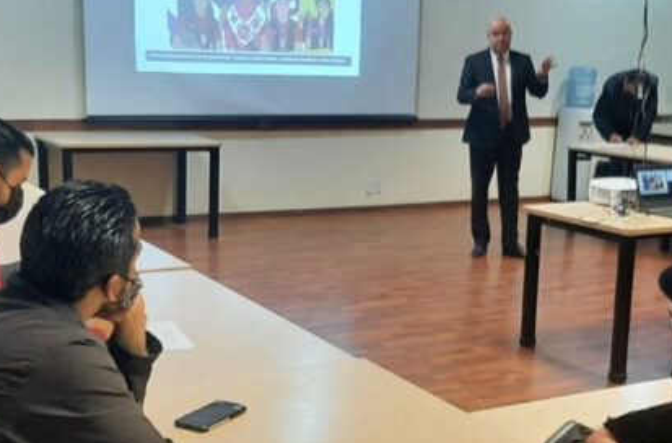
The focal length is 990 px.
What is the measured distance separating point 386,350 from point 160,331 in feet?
7.15

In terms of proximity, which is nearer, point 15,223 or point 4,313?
point 4,313

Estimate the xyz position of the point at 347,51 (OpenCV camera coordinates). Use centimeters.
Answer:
(10, -138, 823)

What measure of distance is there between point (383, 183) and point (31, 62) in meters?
3.06

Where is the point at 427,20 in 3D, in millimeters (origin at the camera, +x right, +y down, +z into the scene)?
(772, -1688, 8525)

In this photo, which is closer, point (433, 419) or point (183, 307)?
point (433, 419)

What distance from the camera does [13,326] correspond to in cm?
146

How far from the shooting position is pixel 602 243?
7383 millimetres

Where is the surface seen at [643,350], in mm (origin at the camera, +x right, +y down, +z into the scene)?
(1478, 621, 4715)

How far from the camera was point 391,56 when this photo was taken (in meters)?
8.40

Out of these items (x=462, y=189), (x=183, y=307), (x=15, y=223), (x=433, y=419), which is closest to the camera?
(x=433, y=419)

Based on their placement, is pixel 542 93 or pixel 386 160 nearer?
pixel 542 93

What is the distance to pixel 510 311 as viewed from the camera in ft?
17.4

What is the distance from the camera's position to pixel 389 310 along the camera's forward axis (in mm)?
5275

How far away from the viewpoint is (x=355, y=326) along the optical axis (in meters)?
4.94

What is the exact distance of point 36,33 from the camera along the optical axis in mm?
7118

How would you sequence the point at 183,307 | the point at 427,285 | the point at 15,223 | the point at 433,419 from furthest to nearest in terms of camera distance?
the point at 427,285
the point at 15,223
the point at 183,307
the point at 433,419

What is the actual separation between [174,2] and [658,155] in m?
3.77

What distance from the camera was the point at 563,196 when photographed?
367 inches

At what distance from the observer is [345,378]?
2.18 meters

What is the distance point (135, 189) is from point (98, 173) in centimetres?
31

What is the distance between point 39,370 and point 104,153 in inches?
242

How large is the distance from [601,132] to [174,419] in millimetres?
7246
